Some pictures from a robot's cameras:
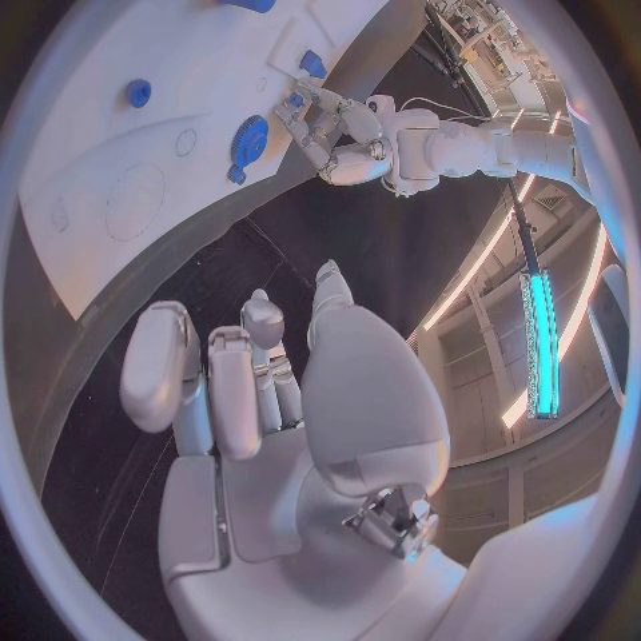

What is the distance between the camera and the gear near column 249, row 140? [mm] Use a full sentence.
The depth of the gear near column 249, row 140 is 171 millimeters.

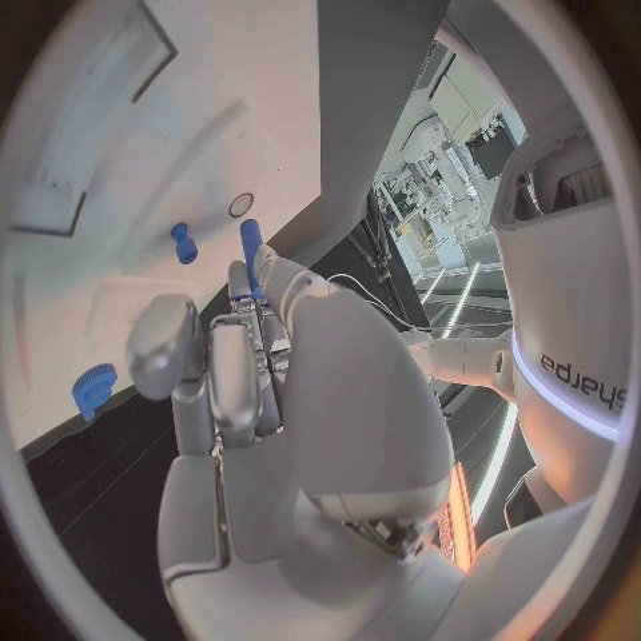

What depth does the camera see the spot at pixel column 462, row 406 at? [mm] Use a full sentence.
Measured from the camera, the spot at pixel column 462, row 406 is 2465 millimeters away.

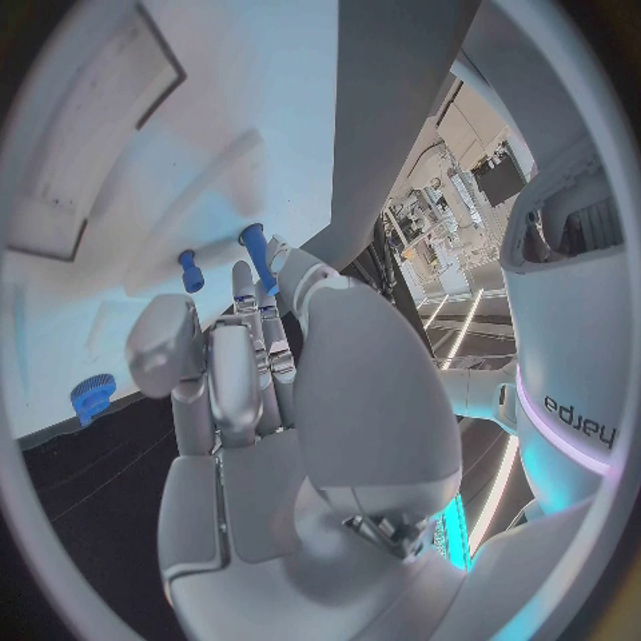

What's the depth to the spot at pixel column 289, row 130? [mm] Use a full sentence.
From the lens, the spot at pixel column 289, row 130 is about 77 millimeters away.

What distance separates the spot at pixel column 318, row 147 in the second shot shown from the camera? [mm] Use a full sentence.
The camera sees the spot at pixel column 318, row 147 in the second shot shown at a depth of 135 millimeters.

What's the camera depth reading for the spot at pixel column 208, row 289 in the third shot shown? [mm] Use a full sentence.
The depth at the spot at pixel column 208, row 289 in the third shot shown is 154 millimeters.

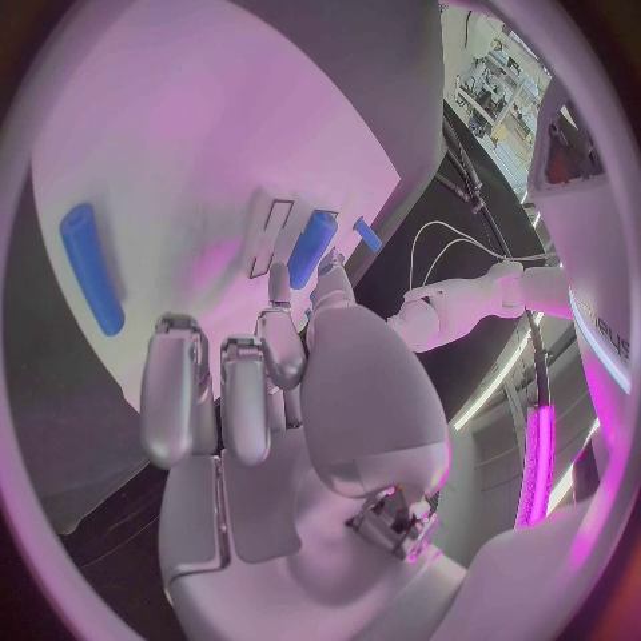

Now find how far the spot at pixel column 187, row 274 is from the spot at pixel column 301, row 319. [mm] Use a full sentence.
The straight-line distance between the spot at pixel column 301, row 319 and the spot at pixel column 187, row 274 is 303 millimeters.

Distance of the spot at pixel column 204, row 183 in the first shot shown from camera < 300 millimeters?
yes

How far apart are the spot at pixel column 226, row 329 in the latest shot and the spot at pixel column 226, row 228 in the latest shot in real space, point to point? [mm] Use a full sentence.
A straight line from the spot at pixel column 226, row 329 in the latest shot to the spot at pixel column 226, row 228 in the latest shot would be 98 millimeters long.

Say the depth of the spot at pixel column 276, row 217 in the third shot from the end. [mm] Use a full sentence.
From the look of it, the spot at pixel column 276, row 217 in the third shot from the end is 189 millimeters from the camera.

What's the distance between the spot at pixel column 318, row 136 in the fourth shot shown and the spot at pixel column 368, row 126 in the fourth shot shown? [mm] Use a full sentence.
In the real scene, the spot at pixel column 318, row 136 in the fourth shot shown and the spot at pixel column 368, row 126 in the fourth shot shown are separated by 63 millimeters, point to point.

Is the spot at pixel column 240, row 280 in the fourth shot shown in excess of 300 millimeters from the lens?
no

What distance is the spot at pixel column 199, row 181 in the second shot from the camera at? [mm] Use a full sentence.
The range from the camera to the spot at pixel column 199, row 181 in the second shot is 80 millimeters.

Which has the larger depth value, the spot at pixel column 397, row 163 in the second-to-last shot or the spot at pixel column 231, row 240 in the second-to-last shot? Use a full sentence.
Between the spot at pixel column 397, row 163 in the second-to-last shot and the spot at pixel column 231, row 240 in the second-to-last shot, the more distant from the lens is the spot at pixel column 397, row 163 in the second-to-last shot.

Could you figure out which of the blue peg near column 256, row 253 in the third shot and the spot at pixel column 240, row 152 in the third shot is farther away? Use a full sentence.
In terms of distance to the camera, between the blue peg near column 256, row 253 in the third shot and the spot at pixel column 240, row 152 in the third shot the larger belongs to the blue peg near column 256, row 253 in the third shot.

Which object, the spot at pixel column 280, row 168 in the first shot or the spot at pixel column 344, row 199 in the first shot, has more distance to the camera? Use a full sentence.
As for the spot at pixel column 280, row 168 in the first shot and the spot at pixel column 344, row 199 in the first shot, the farther away is the spot at pixel column 344, row 199 in the first shot.

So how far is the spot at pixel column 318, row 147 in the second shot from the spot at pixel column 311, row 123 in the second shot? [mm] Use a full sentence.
The vector from the spot at pixel column 318, row 147 in the second shot to the spot at pixel column 311, row 123 in the second shot has a length of 31 millimeters.

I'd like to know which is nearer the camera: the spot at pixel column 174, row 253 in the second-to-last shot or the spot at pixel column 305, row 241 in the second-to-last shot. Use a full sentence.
The nearer to the camera, of the spot at pixel column 174, row 253 in the second-to-last shot and the spot at pixel column 305, row 241 in the second-to-last shot, is the spot at pixel column 174, row 253 in the second-to-last shot.

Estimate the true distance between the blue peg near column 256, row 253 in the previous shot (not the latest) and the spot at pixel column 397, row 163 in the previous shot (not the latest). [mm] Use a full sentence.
The straight-line distance between the blue peg near column 256, row 253 in the previous shot (not the latest) and the spot at pixel column 397, row 163 in the previous shot (not the latest) is 216 millimeters.

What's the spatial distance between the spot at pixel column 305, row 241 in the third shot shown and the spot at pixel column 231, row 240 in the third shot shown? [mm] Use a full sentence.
The estimated distance from the spot at pixel column 231, row 240 in the third shot shown to the spot at pixel column 305, row 241 in the third shot shown is 122 millimeters.

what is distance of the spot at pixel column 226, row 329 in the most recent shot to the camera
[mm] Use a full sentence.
From the look of it, the spot at pixel column 226, row 329 in the most recent shot is 169 millimeters from the camera.

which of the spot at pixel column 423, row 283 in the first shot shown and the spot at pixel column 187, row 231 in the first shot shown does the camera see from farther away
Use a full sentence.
Seen from the camera, of the spot at pixel column 423, row 283 in the first shot shown and the spot at pixel column 187, row 231 in the first shot shown the further one is the spot at pixel column 423, row 283 in the first shot shown.

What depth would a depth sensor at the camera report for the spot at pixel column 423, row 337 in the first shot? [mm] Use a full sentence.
Measured from the camera, the spot at pixel column 423, row 337 in the first shot is 2170 millimeters away.

